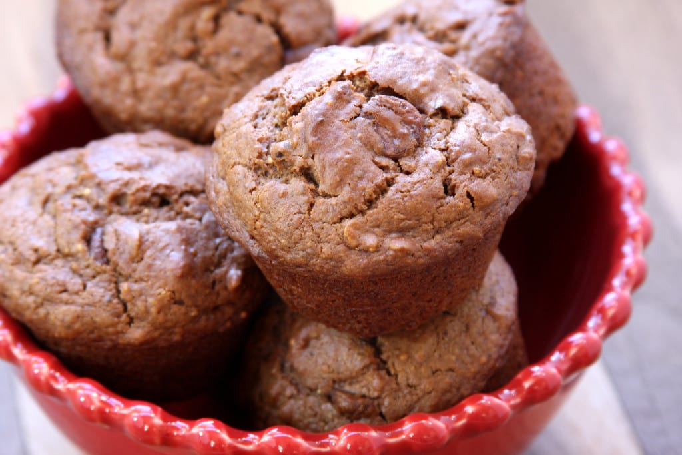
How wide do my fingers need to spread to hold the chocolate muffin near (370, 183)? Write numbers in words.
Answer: seven centimetres
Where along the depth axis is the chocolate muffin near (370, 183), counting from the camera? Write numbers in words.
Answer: twenty-four centimetres
